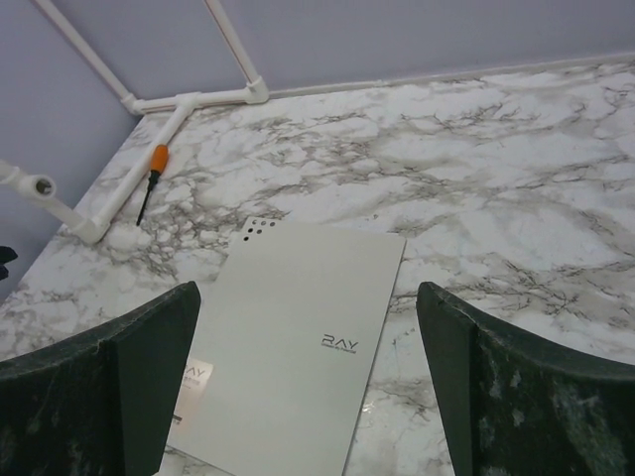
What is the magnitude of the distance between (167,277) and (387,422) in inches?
15.25

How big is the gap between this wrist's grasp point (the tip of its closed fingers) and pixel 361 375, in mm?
290

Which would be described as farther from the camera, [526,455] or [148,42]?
[148,42]

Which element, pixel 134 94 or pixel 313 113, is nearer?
pixel 313 113

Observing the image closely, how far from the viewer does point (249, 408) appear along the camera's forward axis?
1.397 feet

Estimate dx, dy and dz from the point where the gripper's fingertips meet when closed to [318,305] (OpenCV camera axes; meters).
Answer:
(0.004, 0.059, 0.321)

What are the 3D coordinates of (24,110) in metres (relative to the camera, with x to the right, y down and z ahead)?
(-0.578, -0.254, 0.749)

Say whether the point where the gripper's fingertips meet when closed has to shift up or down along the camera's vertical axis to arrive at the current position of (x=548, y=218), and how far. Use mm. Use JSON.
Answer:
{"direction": "up", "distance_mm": 45}

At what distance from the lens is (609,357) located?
345 mm

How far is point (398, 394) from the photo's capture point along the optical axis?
38.7 cm

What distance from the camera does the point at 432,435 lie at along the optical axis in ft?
1.170

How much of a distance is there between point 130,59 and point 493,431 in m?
1.001

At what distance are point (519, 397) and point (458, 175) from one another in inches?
19.13

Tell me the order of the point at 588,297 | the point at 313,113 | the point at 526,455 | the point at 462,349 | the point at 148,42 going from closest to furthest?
1. the point at 526,455
2. the point at 462,349
3. the point at 588,297
4. the point at 313,113
5. the point at 148,42

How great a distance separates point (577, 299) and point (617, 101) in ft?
0.987

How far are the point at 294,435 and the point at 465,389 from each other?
0.345m

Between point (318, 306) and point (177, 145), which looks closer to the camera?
point (318, 306)

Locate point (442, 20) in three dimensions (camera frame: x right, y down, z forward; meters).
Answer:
(0.186, -0.339, 0.591)

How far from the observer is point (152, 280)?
59.8 centimetres

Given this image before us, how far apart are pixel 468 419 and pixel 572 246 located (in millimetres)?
395

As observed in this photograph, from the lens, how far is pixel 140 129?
903 millimetres

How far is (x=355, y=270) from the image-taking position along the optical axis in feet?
1.582

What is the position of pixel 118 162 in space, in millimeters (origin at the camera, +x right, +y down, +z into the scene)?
(-443, -173, 845)

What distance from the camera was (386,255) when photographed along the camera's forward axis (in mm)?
481

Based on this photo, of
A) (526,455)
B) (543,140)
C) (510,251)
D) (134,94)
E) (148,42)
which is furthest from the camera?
(134,94)

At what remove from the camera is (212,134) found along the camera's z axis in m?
0.784

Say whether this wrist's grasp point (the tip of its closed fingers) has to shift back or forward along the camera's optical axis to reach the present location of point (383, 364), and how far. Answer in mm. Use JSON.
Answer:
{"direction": "forward", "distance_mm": 260}
